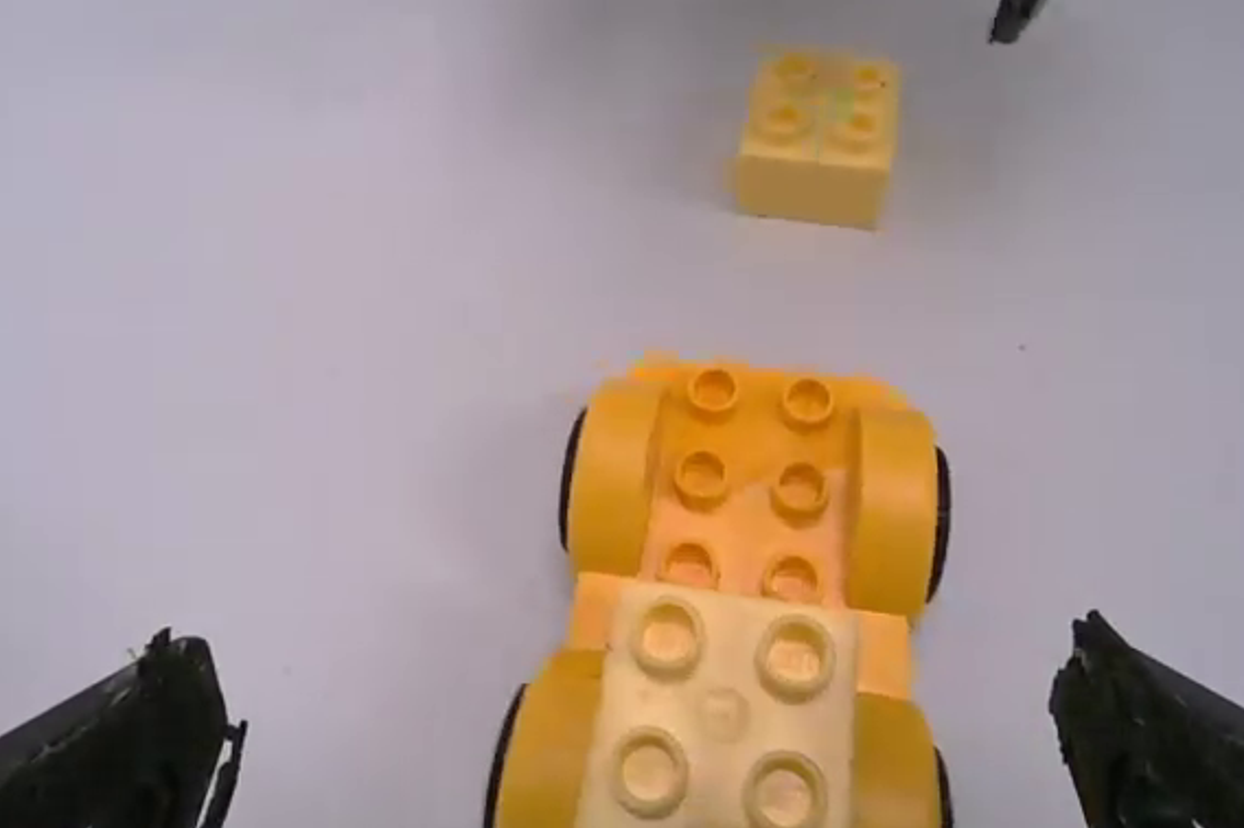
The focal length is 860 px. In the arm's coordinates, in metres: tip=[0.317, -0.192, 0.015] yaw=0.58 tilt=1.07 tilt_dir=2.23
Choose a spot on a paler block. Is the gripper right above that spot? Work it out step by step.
Paler block: at (726, 807)
Going straight down, the gripper lands at: (647, 717)
Offset right in the image ≈ 0.009 m
Offset up in the image ≈ -0.010 m
Image right, in the arm's axes = (cos(yaw), sin(yaw)) = (cos(0.58), sin(0.58)) = (0.836, 0.548)
Image up, in the arm's axes = (-sin(yaw), cos(yaw)) = (-0.548, 0.836)
Move = offset right × image right + offset up × image up = 0.009 × (0.836, 0.548) + (-0.010) × (-0.548, 0.836) = (0.013, -0.003) m
Goal = tip + move = (0.317, -0.192) + (0.013, -0.003) = (0.330, -0.195) m
Distance to move = √(0.013² + (-0.003)²) = 0.013 m
Lined up (within 0.02 m)? 0.013 < 0.02, so yes
